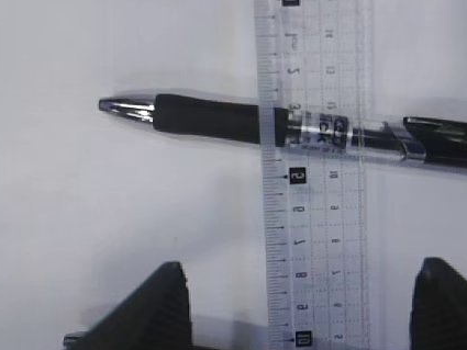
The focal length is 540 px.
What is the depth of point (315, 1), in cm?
15.5
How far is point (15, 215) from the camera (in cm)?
16.4
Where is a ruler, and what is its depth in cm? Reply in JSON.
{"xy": [313, 20], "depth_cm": 15.5}
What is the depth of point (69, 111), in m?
0.16
